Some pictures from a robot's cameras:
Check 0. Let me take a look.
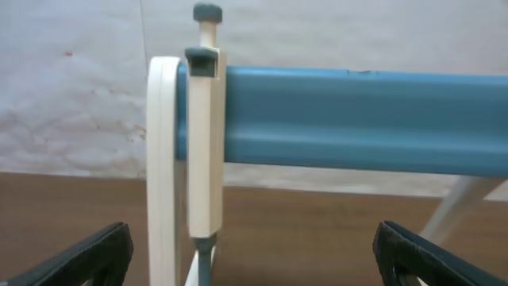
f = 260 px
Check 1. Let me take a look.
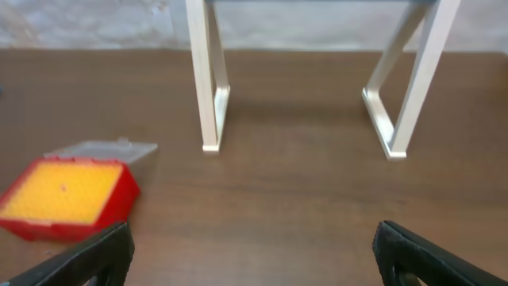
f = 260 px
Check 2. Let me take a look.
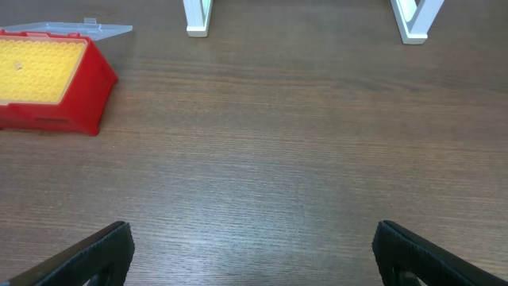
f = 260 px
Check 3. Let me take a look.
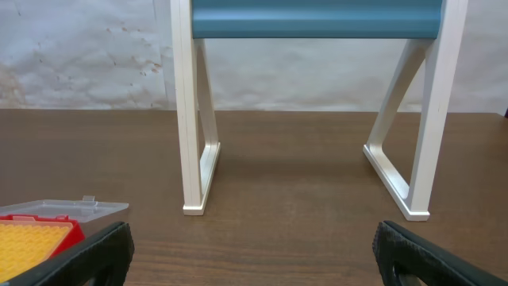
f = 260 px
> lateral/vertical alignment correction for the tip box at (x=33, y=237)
20.2 centimetres to the left and 11.2 centimetres down.
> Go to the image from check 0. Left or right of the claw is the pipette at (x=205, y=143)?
Left.
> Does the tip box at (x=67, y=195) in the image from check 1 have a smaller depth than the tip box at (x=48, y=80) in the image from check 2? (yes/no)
No.
